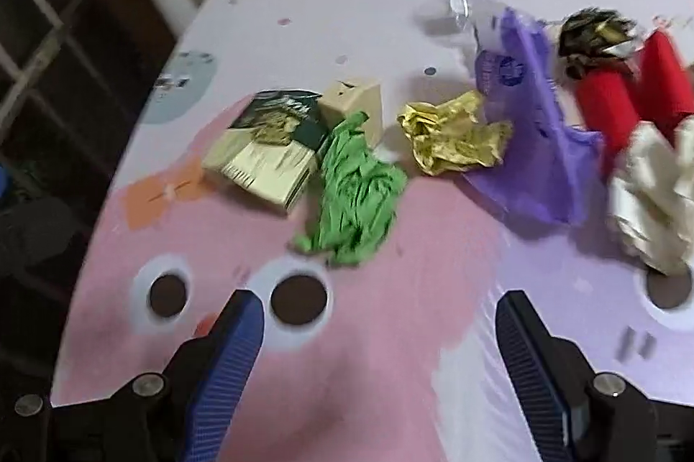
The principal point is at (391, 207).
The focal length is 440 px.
With axes x right, y down, z forward, give the vector in inches that goes from the camera to the gold foil wrapper.
(2.0, -1.1, 12.5)
Identify the dark foil ball and give its position relative to the camera as x, y, z in inches, using the axes x right, y down, z forward.
(6.9, -4.5, 12.4)
